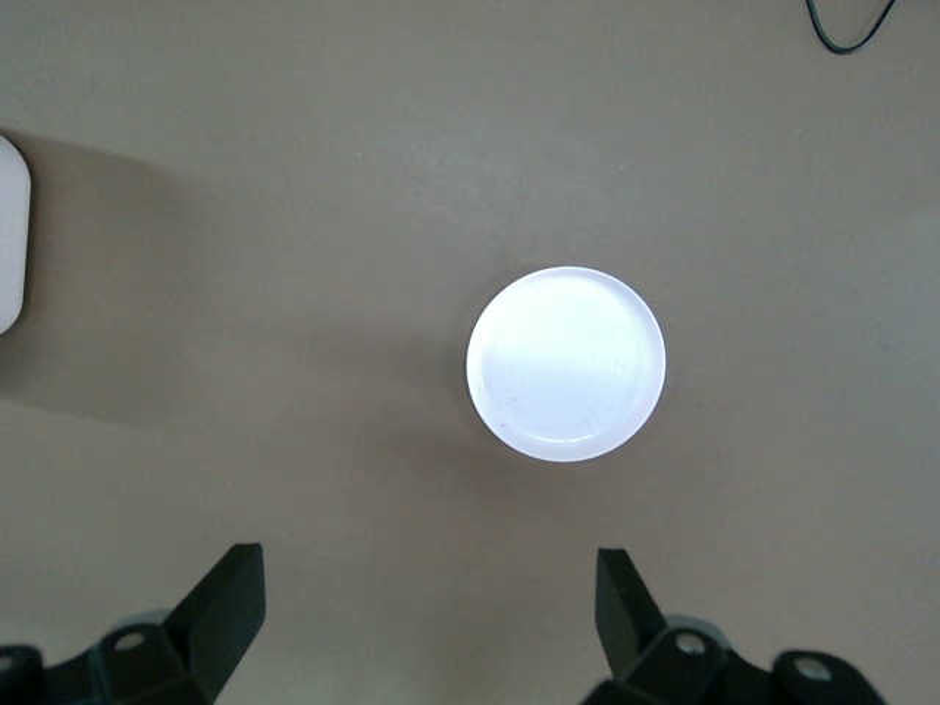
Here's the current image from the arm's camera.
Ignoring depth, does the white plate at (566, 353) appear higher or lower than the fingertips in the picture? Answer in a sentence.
In the picture, the white plate at (566, 353) appears higher than the fingertips.
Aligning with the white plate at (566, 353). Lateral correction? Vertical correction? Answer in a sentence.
For the TCP to aim directly at the white plate at (566, 353), the required in-plane correction is 10.1 centimetres to the right and 1.8 centimetres up.
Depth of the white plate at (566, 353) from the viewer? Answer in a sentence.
The estimated depth of the white plate at (566, 353) from the camera is 53.7 centimetres.
